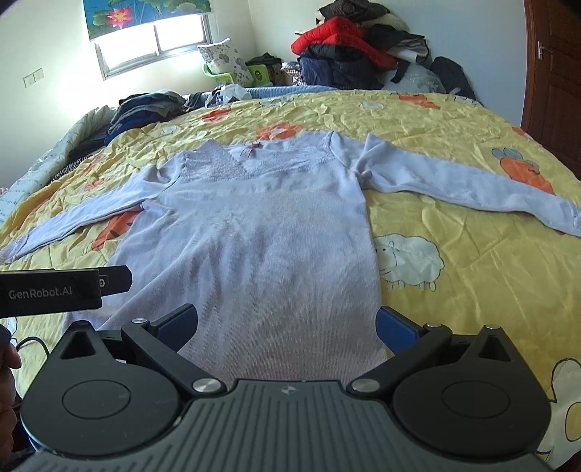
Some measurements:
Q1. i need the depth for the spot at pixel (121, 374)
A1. Roughly 5.2 cm.

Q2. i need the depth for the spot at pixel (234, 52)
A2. Roughly 193.6 cm.

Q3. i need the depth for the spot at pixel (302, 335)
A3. Roughly 17.4 cm.

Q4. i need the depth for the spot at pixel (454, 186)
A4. Roughly 28.1 cm.

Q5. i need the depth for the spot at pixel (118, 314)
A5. Roughly 19.4 cm.

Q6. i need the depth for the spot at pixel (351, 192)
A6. Roughly 28.4 cm.

